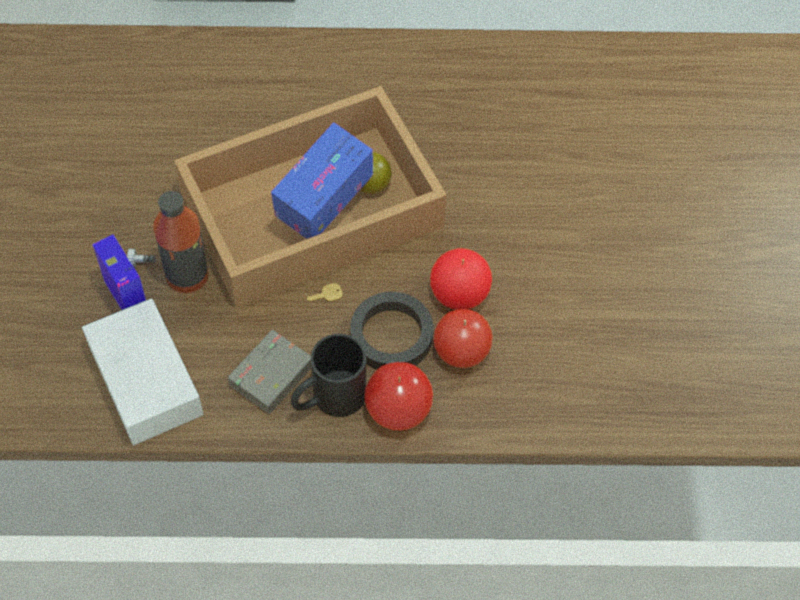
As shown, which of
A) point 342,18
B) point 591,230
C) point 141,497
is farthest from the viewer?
point 342,18

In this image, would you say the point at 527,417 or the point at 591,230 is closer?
the point at 527,417

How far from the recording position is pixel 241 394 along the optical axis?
5.498 ft

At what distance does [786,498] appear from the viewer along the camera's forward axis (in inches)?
100.80

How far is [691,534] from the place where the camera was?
8.268 ft

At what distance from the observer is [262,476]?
2.566 m

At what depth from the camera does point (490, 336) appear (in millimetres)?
1670

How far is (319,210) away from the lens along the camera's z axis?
1.689m

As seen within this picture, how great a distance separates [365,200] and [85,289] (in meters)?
0.390

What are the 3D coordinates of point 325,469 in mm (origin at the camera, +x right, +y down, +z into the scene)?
(-143, 324, 2575)

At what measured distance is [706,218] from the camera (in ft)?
5.989

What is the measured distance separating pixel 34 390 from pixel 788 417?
36.96 inches

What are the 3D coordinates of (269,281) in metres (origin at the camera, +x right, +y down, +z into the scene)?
(-0.167, -0.024, 1.725)

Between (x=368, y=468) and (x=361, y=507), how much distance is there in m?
0.081

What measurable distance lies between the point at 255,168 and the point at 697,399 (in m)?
0.665

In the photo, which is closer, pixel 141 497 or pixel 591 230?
pixel 591 230

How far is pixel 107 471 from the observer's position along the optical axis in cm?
256.6

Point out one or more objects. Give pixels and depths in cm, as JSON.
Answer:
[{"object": "bolt", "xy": [139, 258], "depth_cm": 175.9}]
